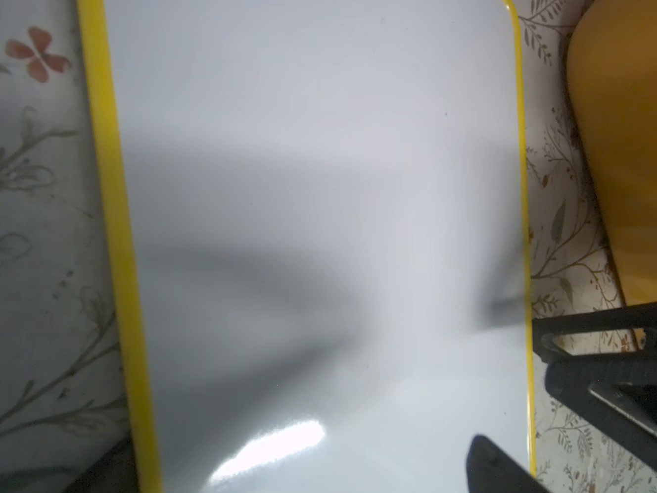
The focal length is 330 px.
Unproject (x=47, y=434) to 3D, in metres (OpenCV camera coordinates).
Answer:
(-0.074, 0.046, 0.078)

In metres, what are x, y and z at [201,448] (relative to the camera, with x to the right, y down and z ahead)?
(-0.041, 0.061, 0.100)

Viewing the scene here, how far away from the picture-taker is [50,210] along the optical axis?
0.080 m

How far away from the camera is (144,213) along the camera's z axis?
92mm

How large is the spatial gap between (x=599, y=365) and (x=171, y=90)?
17.4cm

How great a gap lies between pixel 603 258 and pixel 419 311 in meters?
0.220

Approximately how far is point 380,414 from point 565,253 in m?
0.186

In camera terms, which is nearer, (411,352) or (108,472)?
(108,472)

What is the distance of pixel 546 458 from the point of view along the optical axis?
0.231 m

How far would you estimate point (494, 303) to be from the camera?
0.189 metres

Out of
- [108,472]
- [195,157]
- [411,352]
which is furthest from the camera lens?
[411,352]

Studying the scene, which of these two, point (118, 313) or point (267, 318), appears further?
point (267, 318)

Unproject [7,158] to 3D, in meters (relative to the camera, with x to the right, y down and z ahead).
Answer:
(-0.079, -0.020, 0.076)

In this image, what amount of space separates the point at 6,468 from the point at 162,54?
110 millimetres

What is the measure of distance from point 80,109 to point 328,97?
0.254ft

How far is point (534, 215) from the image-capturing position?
8.66 inches

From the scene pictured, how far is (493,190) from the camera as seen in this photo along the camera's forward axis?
0.189m

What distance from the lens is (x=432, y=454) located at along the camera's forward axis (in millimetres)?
158

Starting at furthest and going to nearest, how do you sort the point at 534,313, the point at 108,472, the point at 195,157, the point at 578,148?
the point at 578,148
the point at 534,313
the point at 195,157
the point at 108,472

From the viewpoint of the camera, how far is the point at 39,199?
3.11 inches

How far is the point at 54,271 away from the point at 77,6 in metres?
0.065

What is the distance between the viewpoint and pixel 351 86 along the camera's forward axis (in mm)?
130

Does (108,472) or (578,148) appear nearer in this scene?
(108,472)
